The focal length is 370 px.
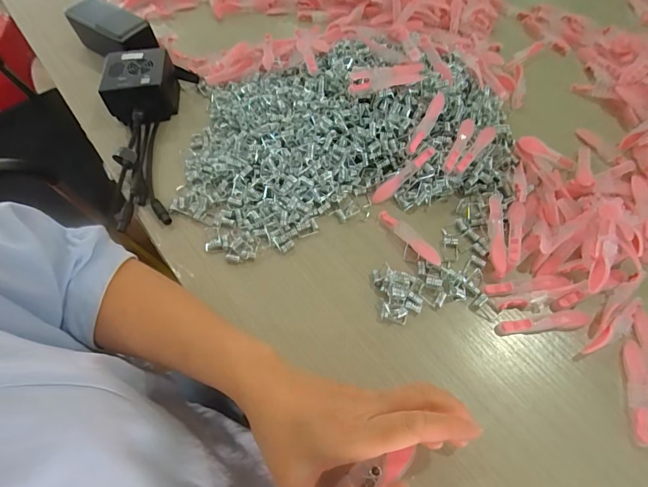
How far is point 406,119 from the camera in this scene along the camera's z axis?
0.392 m

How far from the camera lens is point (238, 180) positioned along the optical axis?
391 mm

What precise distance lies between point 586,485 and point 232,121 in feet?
1.505

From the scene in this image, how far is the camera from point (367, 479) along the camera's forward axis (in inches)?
9.39

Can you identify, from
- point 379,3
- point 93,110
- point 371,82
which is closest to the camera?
point 371,82

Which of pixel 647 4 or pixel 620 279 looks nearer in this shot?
pixel 620 279

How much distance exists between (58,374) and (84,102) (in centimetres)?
42.5

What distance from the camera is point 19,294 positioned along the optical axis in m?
0.242

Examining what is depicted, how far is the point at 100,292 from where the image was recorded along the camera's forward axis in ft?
0.937

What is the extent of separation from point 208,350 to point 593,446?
0.287 meters

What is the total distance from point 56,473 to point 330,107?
36.9 cm

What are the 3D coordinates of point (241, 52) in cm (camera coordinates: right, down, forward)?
(-11.4, -26.6, 51.6)

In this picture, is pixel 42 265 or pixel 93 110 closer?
pixel 42 265

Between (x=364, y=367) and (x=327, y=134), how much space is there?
237 mm

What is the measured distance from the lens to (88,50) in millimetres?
547

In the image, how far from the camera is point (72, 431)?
180 mm

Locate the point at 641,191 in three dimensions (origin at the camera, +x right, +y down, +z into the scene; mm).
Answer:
(312, -51, 365)

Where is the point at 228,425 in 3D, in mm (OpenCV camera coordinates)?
(-100, 190, 389)

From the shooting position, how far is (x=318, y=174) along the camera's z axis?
383 mm

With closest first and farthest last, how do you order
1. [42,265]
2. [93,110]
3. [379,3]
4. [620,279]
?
[42,265], [620,279], [93,110], [379,3]

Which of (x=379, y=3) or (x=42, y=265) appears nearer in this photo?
(x=42, y=265)

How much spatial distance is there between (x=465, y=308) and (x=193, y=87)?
0.438 m

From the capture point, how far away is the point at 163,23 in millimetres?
586
